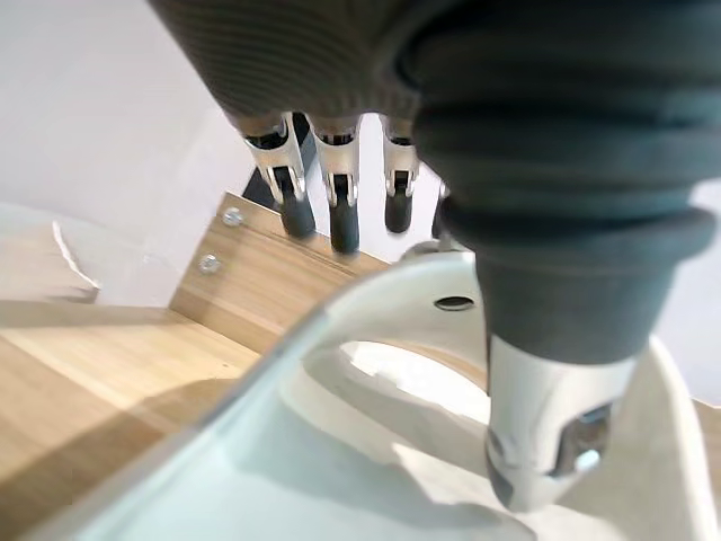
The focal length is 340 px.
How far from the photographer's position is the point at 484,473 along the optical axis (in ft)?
0.457

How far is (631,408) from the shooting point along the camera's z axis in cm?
13.7

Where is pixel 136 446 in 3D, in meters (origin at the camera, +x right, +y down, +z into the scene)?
(-0.053, 0.037, 0.076)

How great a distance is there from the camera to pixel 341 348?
6.31 inches

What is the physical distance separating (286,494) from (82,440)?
0.048 m

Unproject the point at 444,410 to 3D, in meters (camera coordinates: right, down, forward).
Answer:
(0.034, 0.060, 0.158)

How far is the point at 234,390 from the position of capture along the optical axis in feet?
0.358

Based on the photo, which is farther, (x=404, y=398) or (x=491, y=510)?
(x=404, y=398)

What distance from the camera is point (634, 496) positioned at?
0.123 metres

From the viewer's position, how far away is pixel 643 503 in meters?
0.122

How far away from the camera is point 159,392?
0.096 m

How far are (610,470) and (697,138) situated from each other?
132 mm

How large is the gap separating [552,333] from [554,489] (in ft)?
0.158

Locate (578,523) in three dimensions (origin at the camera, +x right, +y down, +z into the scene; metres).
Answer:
(0.075, 0.087, 0.123)

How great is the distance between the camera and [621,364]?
0.064 m

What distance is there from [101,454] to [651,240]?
0.106 m

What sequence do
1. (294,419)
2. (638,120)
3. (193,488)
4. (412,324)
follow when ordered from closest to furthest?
(638,120), (193,488), (294,419), (412,324)

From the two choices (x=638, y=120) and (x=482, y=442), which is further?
(x=482, y=442)

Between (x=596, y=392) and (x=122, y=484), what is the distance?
0.096m

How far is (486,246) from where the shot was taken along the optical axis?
0.058 m

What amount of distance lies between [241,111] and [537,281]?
69 mm

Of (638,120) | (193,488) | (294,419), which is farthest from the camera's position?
(294,419)

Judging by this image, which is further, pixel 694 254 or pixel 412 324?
pixel 412 324
